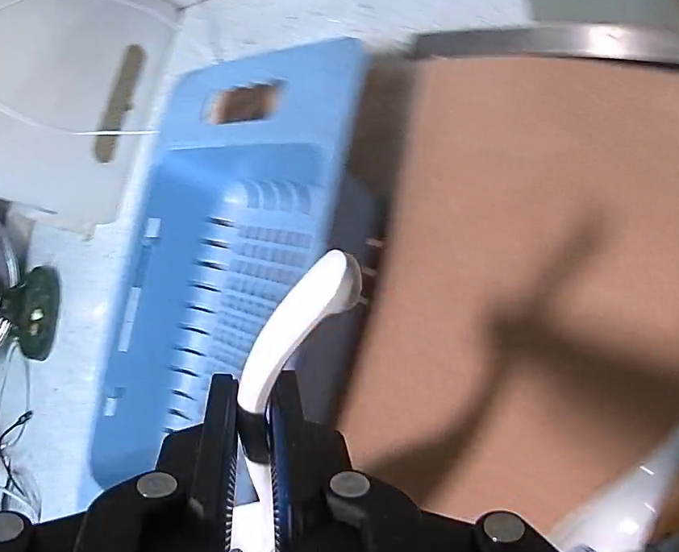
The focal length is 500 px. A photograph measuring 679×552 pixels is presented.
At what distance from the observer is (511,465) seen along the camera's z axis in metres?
0.210

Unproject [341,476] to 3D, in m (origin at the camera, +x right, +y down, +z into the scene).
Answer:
(0.001, 0.033, 0.078)

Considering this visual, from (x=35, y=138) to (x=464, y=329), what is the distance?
0.440 m

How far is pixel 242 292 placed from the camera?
0.345 metres

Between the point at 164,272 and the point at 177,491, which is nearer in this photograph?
the point at 177,491

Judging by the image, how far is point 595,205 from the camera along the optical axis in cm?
20.8

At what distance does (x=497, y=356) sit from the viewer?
0.744ft

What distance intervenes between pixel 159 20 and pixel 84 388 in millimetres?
429

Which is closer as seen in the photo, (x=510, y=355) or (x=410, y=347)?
(x=510, y=355)

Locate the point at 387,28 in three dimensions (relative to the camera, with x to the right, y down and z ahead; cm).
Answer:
(4.0, -17.7, 32.8)

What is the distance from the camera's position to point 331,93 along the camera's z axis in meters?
0.243

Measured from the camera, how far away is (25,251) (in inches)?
25.62

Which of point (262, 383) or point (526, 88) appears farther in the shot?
point (526, 88)

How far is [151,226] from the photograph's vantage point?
1.114 ft

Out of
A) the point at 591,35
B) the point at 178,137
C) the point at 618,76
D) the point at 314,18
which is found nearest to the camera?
the point at 618,76

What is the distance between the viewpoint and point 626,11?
0.216 meters

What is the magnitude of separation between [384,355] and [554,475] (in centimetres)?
11.1

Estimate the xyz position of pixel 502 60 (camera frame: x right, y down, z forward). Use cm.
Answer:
(9.5, -11.6, 24.7)

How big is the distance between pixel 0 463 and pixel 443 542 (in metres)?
0.768

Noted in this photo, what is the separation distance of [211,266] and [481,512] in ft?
0.855

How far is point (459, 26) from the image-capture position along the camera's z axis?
0.961 feet

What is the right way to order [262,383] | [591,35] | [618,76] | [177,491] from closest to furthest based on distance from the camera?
1. [177,491]
2. [262,383]
3. [618,76]
4. [591,35]

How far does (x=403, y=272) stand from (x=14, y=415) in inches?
24.91
